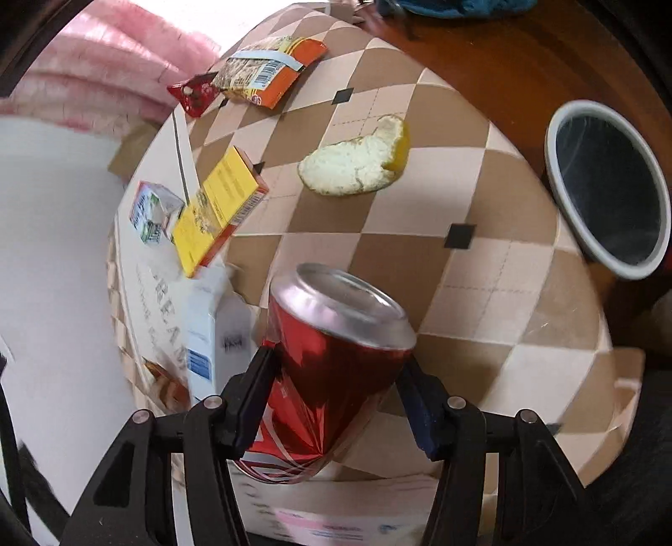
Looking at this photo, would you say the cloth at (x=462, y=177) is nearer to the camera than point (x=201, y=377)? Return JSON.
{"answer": true}
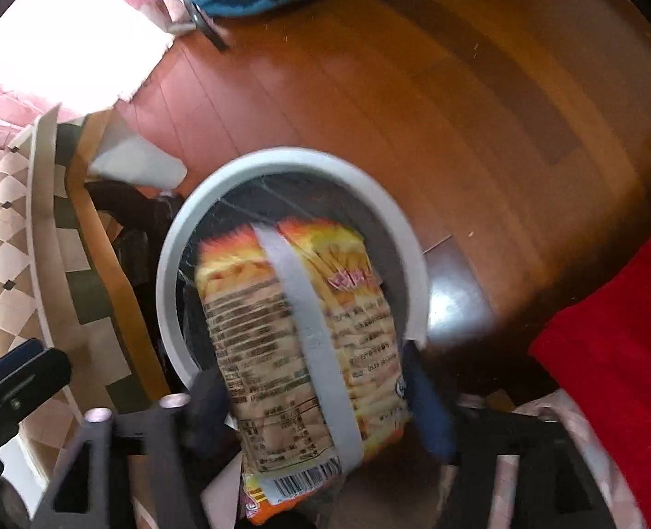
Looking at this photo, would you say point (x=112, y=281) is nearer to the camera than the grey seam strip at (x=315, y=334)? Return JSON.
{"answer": false}
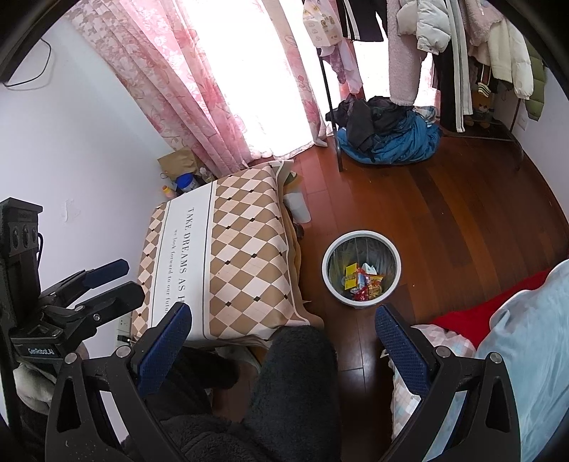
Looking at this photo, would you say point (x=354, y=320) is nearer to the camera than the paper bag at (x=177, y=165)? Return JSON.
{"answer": true}
